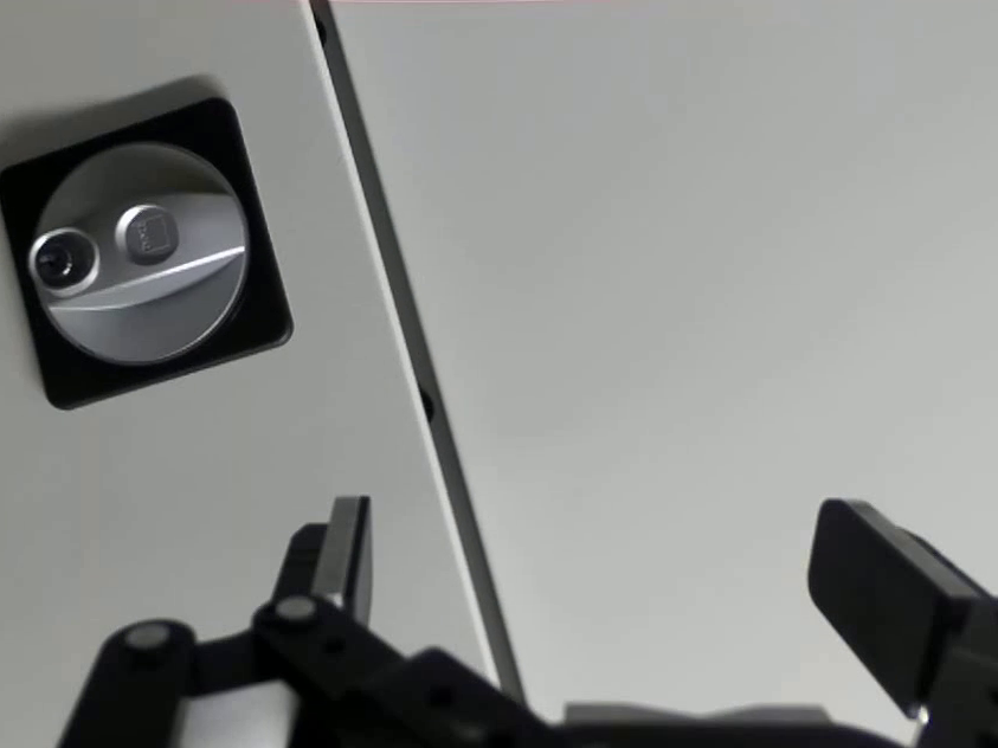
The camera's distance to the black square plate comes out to two hundred sixty-seven millimetres.
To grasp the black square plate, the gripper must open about eighty-nine millimetres.
